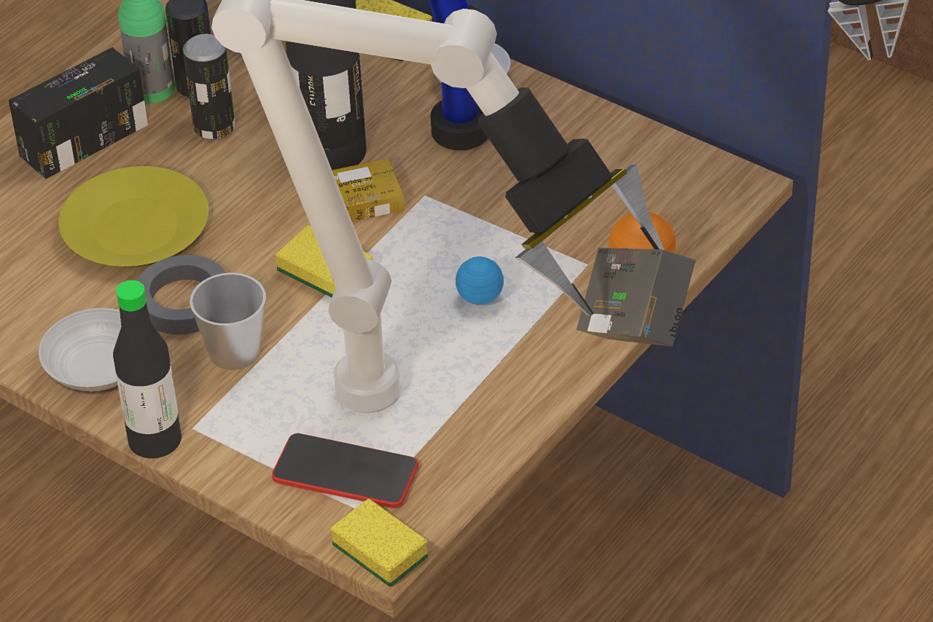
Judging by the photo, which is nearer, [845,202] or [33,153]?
[33,153]

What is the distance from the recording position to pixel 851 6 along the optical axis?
2833mm

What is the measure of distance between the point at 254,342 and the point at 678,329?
791 mm

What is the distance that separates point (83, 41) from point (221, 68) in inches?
50.05

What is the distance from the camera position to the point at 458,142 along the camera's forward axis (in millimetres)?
3217

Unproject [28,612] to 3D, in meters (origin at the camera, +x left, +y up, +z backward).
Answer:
(0.595, -0.410, -3.498)

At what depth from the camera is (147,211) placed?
10.364ft

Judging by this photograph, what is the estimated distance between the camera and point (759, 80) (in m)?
3.147

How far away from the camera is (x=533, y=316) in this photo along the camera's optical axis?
9.879 feet

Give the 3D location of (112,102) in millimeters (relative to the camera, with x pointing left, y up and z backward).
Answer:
(442, 261, -3219)

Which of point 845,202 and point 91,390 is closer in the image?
point 91,390

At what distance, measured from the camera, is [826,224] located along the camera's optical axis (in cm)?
401.3

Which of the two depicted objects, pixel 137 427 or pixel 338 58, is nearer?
pixel 137 427

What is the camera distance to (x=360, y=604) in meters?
3.492

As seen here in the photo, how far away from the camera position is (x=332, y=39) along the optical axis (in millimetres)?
2595

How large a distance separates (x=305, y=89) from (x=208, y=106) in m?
0.161

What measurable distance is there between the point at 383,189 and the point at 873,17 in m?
1.390
